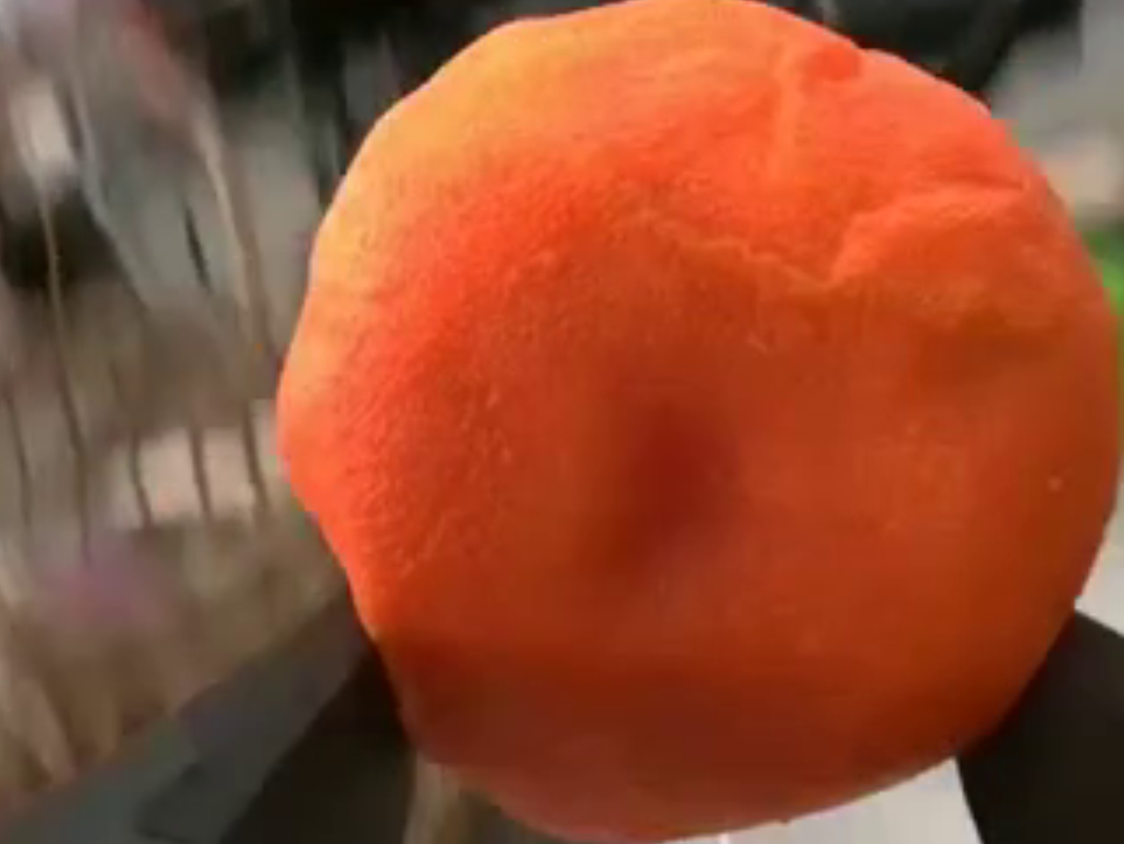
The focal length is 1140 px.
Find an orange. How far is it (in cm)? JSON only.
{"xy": [702, 414], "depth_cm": 8.2}
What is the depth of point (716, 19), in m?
0.092
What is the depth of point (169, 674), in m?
0.290
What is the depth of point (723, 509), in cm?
8.3
